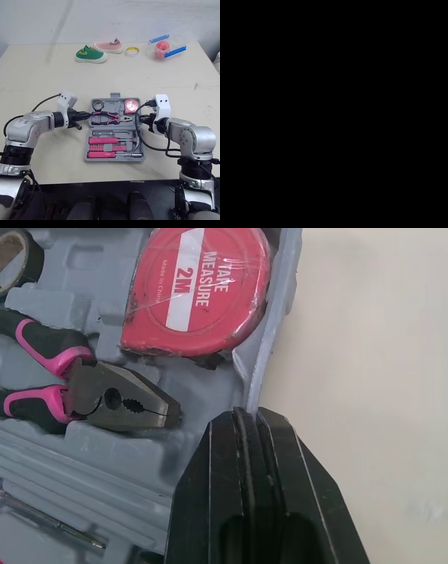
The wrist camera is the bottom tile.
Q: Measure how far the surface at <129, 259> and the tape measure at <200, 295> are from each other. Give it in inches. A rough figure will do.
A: Around 2 inches
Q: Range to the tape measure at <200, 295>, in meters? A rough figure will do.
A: Around 0.11 meters
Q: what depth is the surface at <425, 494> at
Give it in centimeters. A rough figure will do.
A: Around 10 centimeters
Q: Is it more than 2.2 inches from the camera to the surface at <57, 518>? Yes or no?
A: Yes
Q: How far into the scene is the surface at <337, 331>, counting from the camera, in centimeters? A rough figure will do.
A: Around 13 centimeters
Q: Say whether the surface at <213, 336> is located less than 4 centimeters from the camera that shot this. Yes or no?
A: No
